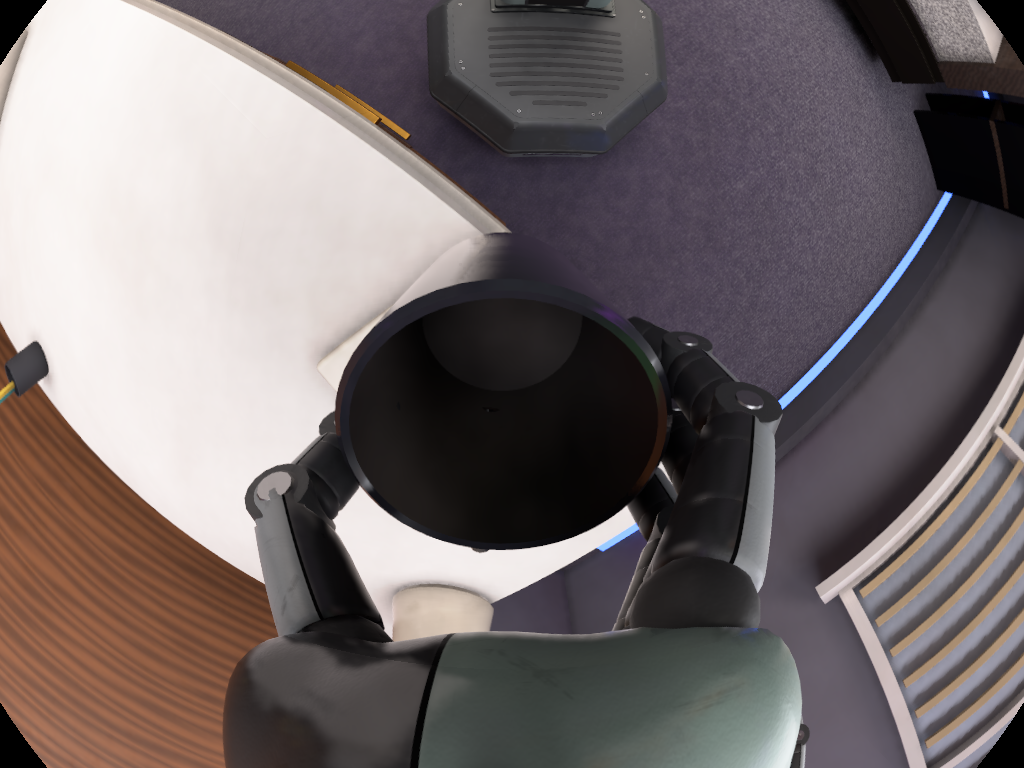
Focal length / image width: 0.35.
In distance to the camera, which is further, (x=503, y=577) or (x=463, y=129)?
(x=463, y=129)

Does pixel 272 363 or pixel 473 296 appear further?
pixel 272 363

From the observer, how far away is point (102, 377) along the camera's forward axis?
26.0 centimetres

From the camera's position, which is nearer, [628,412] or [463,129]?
[628,412]

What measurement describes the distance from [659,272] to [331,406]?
99.2 cm

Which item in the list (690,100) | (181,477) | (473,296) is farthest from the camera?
(690,100)

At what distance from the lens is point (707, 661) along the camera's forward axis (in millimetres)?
25

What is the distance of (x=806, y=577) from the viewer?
2.747 ft

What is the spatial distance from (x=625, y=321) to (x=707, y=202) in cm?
111.2

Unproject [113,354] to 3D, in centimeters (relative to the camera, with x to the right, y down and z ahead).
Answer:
(-48.2, -3.6, 24.6)

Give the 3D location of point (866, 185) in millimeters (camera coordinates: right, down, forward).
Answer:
(1382, -774, 771)

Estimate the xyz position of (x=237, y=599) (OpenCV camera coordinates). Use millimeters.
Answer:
(-593, 466, 528)

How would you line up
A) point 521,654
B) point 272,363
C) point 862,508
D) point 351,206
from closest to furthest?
point 521,654
point 351,206
point 272,363
point 862,508

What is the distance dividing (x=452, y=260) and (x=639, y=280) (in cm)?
102.6

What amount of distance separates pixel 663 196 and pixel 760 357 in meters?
0.721

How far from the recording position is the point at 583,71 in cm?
52.3

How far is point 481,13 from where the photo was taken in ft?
1.472

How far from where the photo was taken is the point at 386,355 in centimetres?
11.5

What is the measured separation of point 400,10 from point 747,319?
1460 mm

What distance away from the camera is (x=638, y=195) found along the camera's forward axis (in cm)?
88.0

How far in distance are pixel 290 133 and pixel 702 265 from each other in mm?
1114

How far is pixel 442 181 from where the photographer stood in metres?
0.248

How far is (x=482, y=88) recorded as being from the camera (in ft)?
1.779
